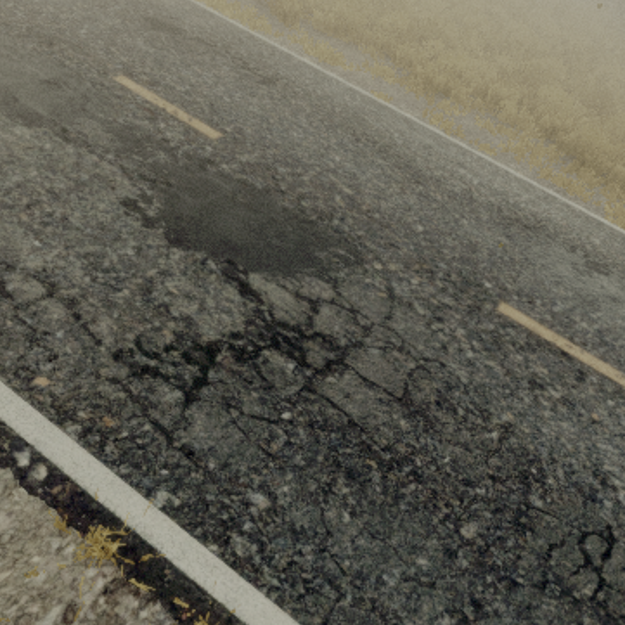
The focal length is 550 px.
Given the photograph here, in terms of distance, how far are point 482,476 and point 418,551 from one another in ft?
2.65

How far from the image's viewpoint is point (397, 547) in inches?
132

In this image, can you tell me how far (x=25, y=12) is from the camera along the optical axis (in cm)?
692

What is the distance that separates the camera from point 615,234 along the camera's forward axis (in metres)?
7.70

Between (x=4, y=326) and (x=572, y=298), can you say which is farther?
(x=572, y=298)

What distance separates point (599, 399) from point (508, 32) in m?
13.0

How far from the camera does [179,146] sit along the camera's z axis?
576 cm

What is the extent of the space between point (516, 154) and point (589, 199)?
1.39 meters

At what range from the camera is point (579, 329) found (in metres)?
5.53

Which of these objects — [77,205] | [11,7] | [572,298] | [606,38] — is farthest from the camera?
[606,38]

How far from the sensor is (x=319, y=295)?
4734mm

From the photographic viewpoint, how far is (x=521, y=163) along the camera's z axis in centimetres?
907

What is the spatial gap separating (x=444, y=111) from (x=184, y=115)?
5.27 m

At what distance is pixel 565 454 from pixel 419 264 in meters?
2.18

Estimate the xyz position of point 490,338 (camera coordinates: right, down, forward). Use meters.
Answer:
(1.60, 0.23, 5.00)

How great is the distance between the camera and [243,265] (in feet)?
15.5

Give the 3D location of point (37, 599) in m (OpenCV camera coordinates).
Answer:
(-1.39, 1.45, 2.76)

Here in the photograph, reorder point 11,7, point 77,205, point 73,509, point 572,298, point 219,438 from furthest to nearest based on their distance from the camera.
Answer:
point 11,7 > point 572,298 > point 77,205 > point 219,438 > point 73,509

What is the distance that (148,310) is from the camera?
409 centimetres

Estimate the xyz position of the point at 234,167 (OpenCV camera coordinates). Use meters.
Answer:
(-0.82, -1.52, 5.78)

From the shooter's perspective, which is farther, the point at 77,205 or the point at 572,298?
the point at 572,298

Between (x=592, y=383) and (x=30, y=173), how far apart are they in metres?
5.28

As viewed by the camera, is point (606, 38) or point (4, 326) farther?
point (606, 38)
